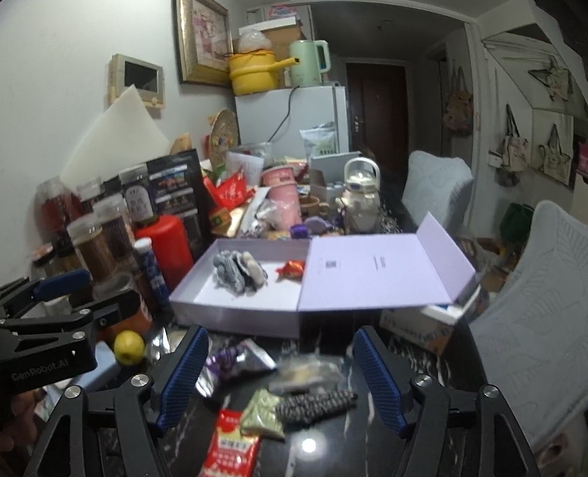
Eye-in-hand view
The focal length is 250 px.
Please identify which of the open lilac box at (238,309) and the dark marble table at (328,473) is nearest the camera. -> The dark marble table sits closer.
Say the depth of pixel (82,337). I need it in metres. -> 0.08 metres from the camera.
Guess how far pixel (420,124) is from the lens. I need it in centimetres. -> 306 centimetres.
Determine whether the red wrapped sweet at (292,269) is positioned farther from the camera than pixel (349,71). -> No.
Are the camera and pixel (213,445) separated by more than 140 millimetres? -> Yes.
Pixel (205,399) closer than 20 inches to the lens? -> Yes.
